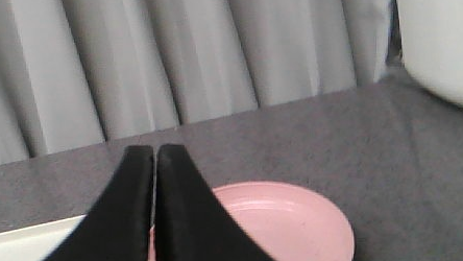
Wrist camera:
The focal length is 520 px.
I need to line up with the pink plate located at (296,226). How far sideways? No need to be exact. 14 centimetres right
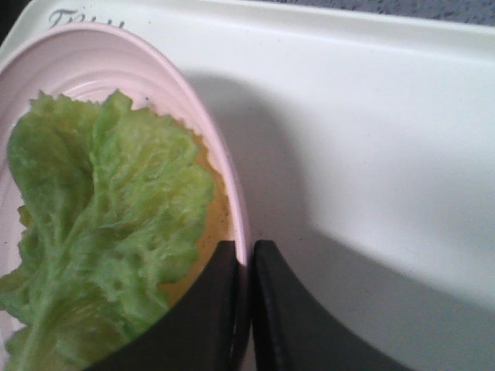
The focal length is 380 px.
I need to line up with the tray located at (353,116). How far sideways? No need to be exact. 5 centimetres right
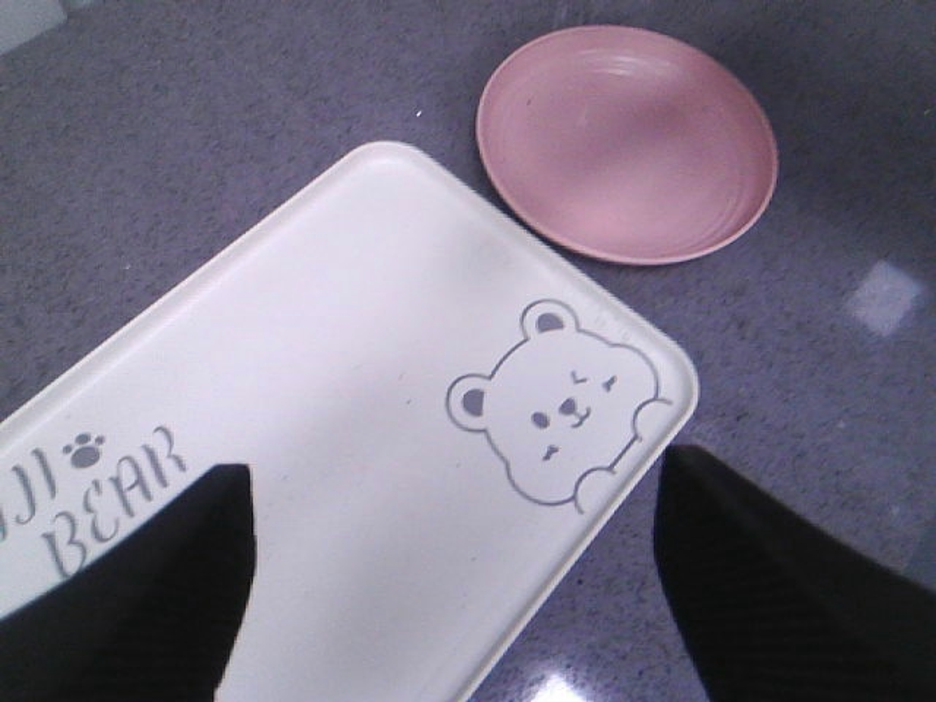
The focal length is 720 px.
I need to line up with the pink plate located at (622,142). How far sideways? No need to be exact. 13 centimetres right
